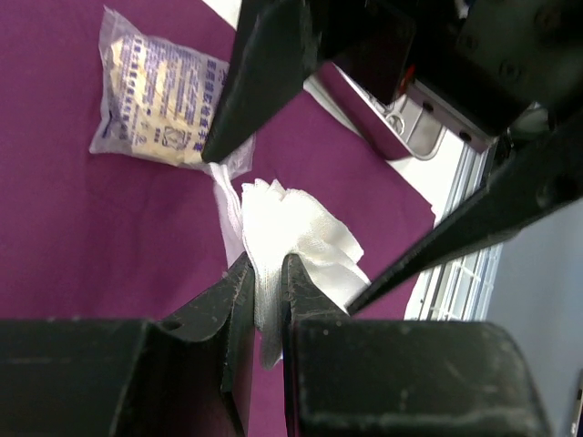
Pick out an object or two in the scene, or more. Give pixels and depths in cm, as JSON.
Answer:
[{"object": "printed packet", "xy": [155, 91], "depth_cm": 24.0}]

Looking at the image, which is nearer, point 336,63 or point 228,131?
point 228,131

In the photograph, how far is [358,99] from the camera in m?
0.329

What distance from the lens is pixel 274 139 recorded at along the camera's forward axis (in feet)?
1.037

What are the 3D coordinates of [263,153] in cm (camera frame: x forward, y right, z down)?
(30.9, -1.8, -5.9)

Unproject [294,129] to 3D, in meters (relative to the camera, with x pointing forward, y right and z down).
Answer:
(0.328, 0.009, -0.085)

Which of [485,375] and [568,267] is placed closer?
[485,375]

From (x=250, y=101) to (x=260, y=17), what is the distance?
0.106 feet

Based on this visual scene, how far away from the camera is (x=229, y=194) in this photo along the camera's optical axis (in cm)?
14.2

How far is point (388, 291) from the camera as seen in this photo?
12.6 centimetres

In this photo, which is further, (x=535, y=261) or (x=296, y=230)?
(x=535, y=261)

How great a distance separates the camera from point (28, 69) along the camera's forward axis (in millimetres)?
224

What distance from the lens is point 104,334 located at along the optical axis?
0.109ft

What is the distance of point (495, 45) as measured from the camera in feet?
0.349

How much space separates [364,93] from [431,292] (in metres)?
0.240

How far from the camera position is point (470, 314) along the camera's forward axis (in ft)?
1.494

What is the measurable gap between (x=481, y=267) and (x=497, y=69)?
1.408 feet

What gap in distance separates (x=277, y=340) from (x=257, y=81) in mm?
98
